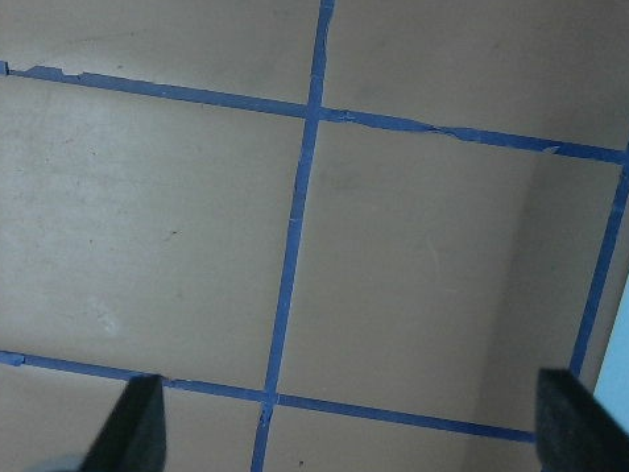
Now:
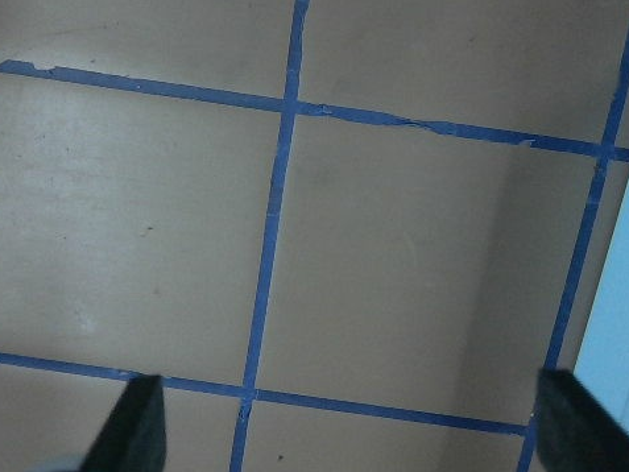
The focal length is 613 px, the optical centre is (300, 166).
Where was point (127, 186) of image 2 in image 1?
[151, 190]
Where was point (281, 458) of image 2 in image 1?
[301, 463]
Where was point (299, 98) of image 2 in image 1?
[323, 104]
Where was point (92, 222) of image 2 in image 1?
[117, 225]
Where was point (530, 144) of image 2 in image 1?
[554, 151]
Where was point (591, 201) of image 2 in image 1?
[616, 208]
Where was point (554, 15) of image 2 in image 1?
[579, 22]
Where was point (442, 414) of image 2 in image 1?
[463, 422]
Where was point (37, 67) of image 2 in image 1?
[65, 73]
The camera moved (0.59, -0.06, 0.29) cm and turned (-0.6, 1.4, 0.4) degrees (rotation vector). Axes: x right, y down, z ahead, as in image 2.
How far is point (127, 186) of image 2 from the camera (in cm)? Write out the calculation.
In image 1: (151, 190)
Lens distortion: small
Without the rotation = (151, 190) rotated by (0.6, -1.4, -0.4) degrees = (135, 185)
Disparity in x = 135 - 127 = 8 px, too small to triangulate
Depth by eye ≈ 47.0 cm
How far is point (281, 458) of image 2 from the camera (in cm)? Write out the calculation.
In image 1: (301, 463)
Lens distortion: small
Without the rotation = (301, 463) rotated by (0.6, -1.4, -0.4) degrees = (288, 455)
Disparity in x = 288 - 281 = 7 px, too small to triangulate
Depth by eye ≈ 51.8 cm
